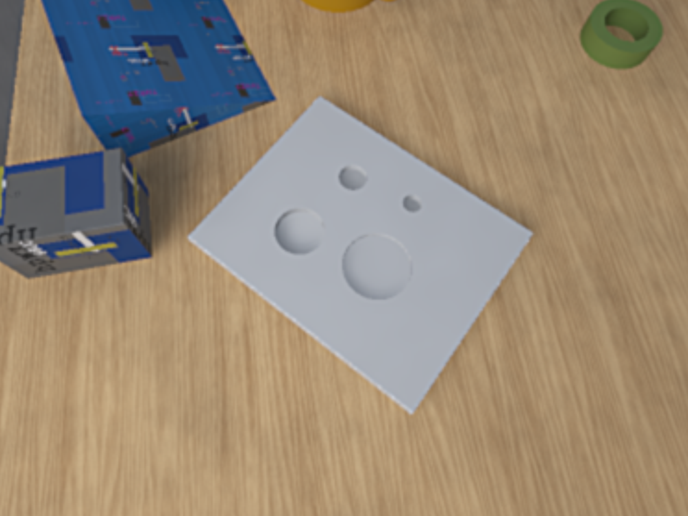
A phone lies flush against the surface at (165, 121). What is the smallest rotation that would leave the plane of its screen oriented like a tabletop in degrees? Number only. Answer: 90
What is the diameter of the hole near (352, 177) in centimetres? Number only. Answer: 1.9
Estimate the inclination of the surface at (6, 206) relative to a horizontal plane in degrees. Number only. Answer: 0
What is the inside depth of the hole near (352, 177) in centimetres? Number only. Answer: 0.6
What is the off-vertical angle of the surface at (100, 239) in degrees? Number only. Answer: 0
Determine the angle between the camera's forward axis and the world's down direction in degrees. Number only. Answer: 19
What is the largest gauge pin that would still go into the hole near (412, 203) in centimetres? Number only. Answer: 1.3
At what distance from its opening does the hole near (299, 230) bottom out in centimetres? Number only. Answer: 0.7
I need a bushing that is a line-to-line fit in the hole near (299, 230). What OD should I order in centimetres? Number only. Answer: 3.2
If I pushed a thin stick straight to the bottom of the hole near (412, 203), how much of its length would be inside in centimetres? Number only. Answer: 0.6
